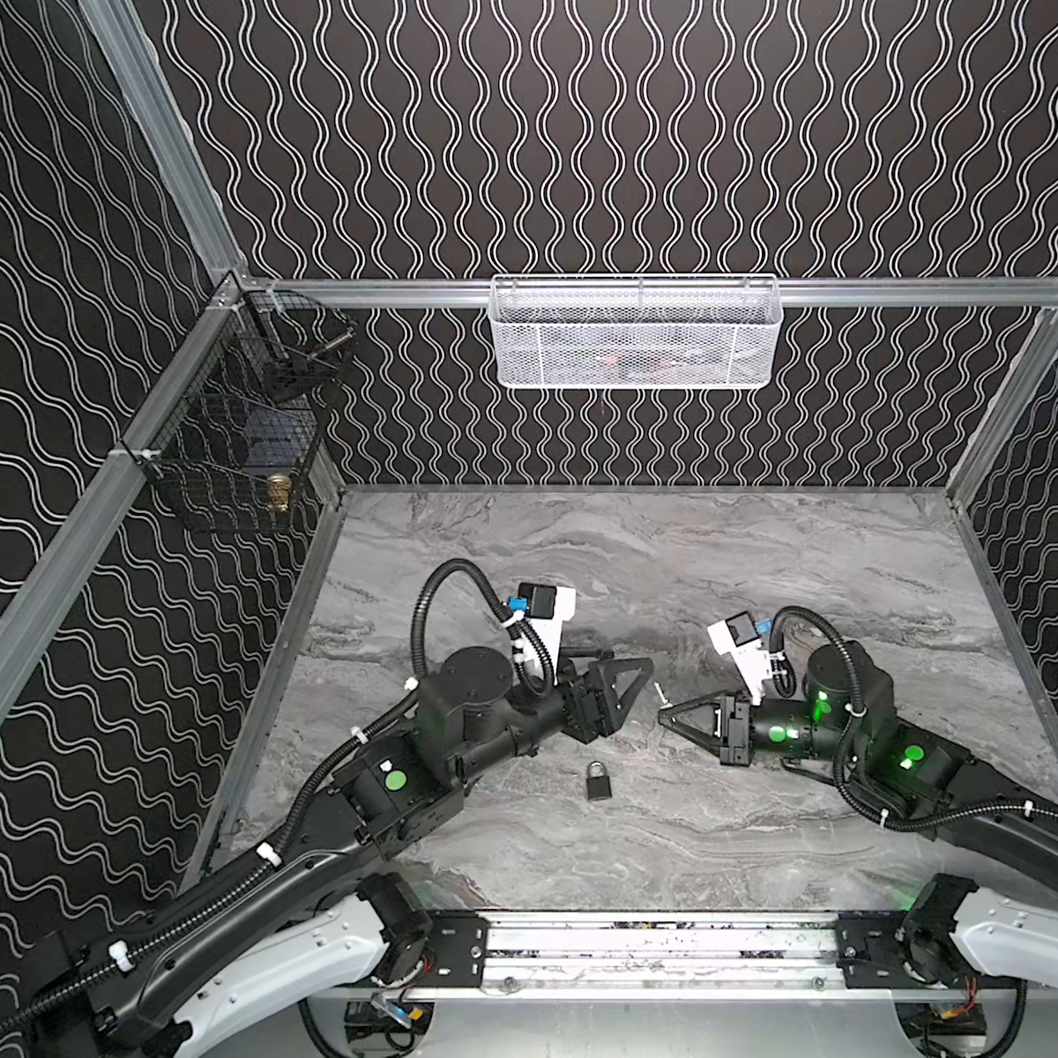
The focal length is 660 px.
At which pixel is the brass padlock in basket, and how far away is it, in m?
(277, 482), 0.826 m
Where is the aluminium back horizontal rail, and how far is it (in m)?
(1044, 289), 0.954 m
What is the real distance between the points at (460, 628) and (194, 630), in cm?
35.5
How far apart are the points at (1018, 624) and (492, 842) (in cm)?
89.8
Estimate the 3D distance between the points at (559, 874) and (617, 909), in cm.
8.2
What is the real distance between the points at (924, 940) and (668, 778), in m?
0.34
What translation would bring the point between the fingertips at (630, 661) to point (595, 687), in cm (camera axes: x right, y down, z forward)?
-3.4, 1.2, -7.6
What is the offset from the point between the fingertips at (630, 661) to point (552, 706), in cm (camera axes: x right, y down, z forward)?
-7.3, 2.8, -8.2
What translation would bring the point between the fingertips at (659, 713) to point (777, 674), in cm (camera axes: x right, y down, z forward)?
11.7, -4.7, -3.4
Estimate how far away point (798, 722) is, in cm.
62.6
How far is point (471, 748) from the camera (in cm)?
52.4
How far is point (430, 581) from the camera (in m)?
0.49
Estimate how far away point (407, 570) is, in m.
1.11
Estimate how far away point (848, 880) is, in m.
0.82
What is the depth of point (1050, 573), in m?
1.00
